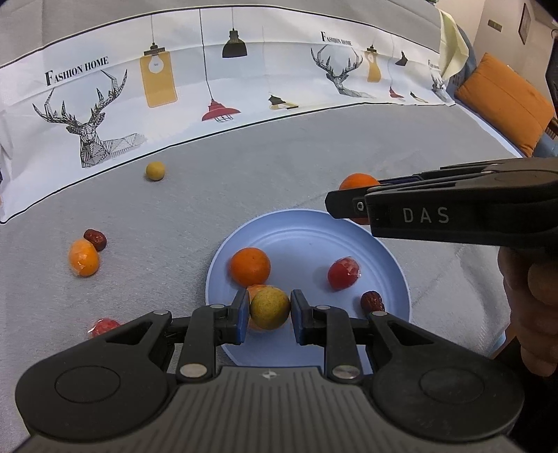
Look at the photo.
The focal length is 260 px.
1. Depth reading at the dark red date @ 371,300? In cm, please. Round it. Return JSON.
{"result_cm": 23}
2. how far is it the small yellow-green fruit @ 269,307 to the wrapped orange fruit @ 83,258
In cm, please. Round it. Return JSON.
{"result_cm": 21}
3. What's the distance to the wrapped orange fruit @ 83,258 from the camera position? In cm, please. Round it. Return JSON.
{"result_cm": 21}
4. For the log: distance between the light blue plate @ 307,231 and the yellow ball-like fruit @ 155,170? In cm, please. Round it. Return JSON.
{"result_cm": 22}
5. depth of the small yellow-green fruit @ 269,307
In cm, please. Round it. Return JSON.
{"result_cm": 13}
6. At what distance from the camera does the yellow ball-like fruit @ 155,170 appear? In cm, please. Round it. Return JSON.
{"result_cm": 32}
7. Would you say the light blue plate @ 307,231 lies more than 12 cm from where the camera is? Return JSON.
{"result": true}
8. Am I right that the point at 306,322 is closer to the camera than the point at 109,244, or not? Return JSON.
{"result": true}
